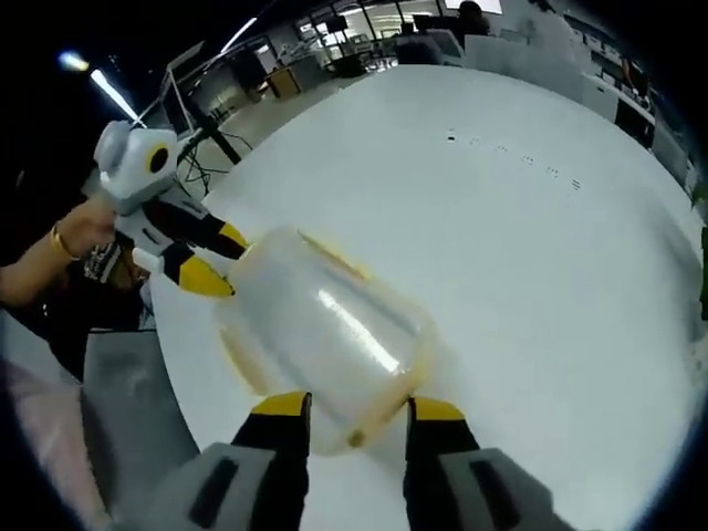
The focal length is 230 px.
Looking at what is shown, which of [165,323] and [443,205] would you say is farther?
[165,323]

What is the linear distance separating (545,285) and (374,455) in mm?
222

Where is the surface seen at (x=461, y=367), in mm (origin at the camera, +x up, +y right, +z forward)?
(-70, 89, 170)

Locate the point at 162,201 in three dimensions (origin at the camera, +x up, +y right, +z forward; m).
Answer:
(0.085, -0.201, 0.170)

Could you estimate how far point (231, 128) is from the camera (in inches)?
136.62

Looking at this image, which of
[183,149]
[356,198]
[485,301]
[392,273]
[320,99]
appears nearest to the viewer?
[485,301]

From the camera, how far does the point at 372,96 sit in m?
0.489

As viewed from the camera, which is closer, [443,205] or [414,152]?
[443,205]

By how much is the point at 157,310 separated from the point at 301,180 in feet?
1.304

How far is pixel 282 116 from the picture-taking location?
2607 mm

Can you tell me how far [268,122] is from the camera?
2.708 metres

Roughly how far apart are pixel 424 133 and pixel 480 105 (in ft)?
0.666

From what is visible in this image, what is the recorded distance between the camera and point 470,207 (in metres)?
0.237

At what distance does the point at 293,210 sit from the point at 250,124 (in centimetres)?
416.9

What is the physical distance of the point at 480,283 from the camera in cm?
19.7

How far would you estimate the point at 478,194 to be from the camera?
242 millimetres

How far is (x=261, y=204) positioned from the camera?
370mm

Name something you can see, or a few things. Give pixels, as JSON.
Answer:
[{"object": "container", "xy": [321, 326]}]
